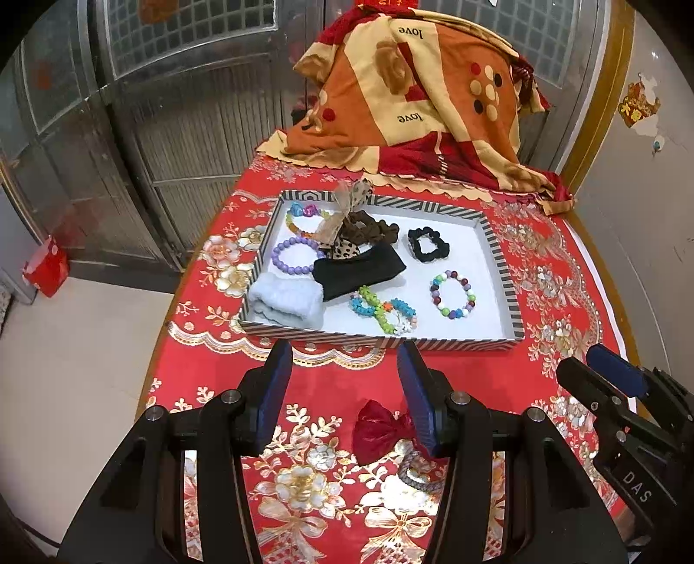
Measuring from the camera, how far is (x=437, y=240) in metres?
0.380

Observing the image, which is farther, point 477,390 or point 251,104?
point 251,104

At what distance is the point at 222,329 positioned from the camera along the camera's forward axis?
294mm

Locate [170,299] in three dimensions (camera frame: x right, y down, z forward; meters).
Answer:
(-0.933, 0.084, 1.226)

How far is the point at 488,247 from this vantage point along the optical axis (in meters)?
0.371

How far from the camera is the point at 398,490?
20.1cm

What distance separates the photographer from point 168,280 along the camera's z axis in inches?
50.40

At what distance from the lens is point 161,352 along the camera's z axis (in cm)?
25.6

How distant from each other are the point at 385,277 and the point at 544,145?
821 millimetres

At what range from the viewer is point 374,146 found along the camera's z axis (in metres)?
0.493

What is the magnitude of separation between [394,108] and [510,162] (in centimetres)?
29.0

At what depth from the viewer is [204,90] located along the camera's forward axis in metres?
0.580

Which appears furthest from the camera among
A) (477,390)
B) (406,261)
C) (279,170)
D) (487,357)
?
(279,170)

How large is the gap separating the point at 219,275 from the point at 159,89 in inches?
31.02

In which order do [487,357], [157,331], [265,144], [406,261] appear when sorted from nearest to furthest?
[487,357] → [406,261] → [265,144] → [157,331]

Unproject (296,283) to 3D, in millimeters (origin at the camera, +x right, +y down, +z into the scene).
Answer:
(-53, -1, 294)

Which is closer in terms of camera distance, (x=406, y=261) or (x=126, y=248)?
(x=406, y=261)

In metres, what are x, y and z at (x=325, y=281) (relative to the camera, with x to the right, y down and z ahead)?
(-0.021, -0.002, 0.312)

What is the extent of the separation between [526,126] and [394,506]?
3.175 feet

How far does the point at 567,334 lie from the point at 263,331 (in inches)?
17.27

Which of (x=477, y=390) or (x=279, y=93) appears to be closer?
(x=477, y=390)

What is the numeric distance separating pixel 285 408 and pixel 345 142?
0.494 meters

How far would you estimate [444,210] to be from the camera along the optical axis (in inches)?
15.61
